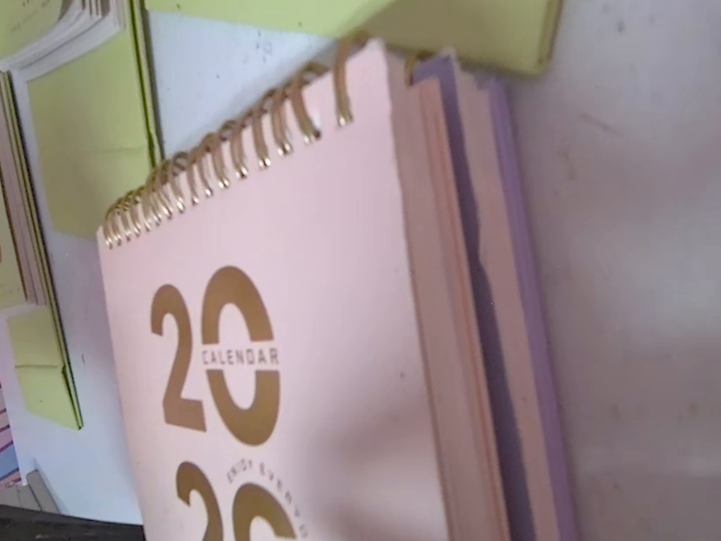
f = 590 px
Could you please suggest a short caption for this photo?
Pink desk calendar with gold rings
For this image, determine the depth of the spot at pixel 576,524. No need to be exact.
10 cm from the camera.
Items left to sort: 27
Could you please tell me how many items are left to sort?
27 items
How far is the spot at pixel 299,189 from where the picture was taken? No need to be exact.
10 cm or so.
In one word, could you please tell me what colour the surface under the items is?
White
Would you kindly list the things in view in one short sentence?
There is a pink spiral-bound calendar with purple layers behind it, and several yellow-green items around it.
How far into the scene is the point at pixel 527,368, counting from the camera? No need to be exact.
It's 10 cm away.
